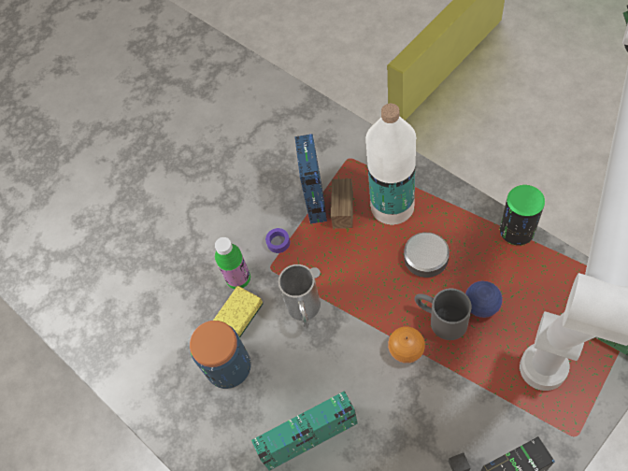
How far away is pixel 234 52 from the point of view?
5.699 ft

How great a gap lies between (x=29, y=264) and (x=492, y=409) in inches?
38.46

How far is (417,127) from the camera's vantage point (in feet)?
8.31

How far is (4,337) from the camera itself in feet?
7.58

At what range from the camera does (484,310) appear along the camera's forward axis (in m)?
1.30

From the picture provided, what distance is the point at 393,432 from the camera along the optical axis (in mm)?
1267

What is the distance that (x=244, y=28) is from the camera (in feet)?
9.36

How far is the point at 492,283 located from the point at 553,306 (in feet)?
0.42

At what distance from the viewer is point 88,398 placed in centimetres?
218.1

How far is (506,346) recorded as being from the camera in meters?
1.32

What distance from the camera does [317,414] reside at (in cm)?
119.9

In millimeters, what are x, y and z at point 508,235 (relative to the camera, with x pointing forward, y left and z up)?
(1390, -370, 1)

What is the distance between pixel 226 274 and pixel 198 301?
0.332ft

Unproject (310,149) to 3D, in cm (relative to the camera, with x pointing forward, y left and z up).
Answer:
(135.7, 0.6, 16.1)

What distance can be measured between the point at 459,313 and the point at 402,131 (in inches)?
14.28

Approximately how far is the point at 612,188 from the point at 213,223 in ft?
2.85

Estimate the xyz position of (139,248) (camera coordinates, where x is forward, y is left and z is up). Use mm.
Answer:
(1502, 366, -26)
